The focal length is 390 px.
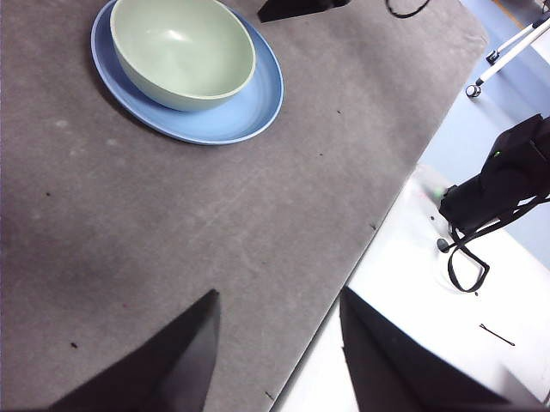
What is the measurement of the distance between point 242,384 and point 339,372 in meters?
0.10

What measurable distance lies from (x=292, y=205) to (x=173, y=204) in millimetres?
128

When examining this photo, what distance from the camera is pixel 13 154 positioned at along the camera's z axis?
0.32 meters

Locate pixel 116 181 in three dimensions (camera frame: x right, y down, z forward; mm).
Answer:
(-147, -22, 349)

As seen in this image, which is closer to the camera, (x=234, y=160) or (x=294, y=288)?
(x=294, y=288)

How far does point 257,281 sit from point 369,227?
0.16 m

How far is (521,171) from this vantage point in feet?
1.34

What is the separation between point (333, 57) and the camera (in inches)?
22.01

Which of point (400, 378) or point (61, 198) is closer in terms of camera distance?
point (400, 378)

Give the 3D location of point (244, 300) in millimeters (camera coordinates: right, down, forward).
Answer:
(-34, 87, 357)

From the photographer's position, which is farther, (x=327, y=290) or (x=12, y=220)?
(x=327, y=290)

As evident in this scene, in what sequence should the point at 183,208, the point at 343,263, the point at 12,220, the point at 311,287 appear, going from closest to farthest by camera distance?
1. the point at 12,220
2. the point at 183,208
3. the point at 311,287
4. the point at 343,263

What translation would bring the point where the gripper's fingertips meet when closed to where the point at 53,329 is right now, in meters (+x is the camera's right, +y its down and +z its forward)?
(-0.166, 0.060, 0.162)

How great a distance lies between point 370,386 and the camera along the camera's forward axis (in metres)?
0.09

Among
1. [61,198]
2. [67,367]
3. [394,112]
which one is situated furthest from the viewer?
[394,112]

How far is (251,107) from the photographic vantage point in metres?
0.45

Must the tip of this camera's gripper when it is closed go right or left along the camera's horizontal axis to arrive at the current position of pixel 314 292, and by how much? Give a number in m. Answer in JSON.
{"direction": "right", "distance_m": 0.033}

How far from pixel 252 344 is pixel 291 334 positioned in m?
0.04

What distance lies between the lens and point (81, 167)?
1.114 ft

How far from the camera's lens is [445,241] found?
50.1 cm

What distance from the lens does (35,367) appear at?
0.27 m

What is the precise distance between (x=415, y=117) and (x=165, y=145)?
0.38 metres

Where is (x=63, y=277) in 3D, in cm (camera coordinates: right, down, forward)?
(-16.7, 5.5, 30.1)

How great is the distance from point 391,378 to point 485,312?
1.568 feet

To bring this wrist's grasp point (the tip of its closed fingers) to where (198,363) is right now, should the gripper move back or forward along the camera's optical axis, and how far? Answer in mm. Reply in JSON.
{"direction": "back", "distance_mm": 25}

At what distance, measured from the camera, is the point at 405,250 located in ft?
1.54

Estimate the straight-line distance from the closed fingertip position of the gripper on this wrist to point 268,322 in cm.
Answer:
24.9
